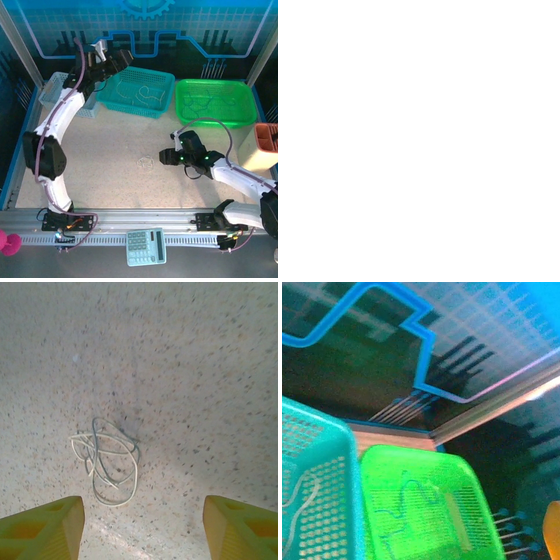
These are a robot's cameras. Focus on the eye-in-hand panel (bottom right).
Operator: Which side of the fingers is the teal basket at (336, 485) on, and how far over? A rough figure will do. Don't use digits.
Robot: left: three inches
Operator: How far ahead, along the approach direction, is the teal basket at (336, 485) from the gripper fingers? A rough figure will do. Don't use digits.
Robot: ten inches
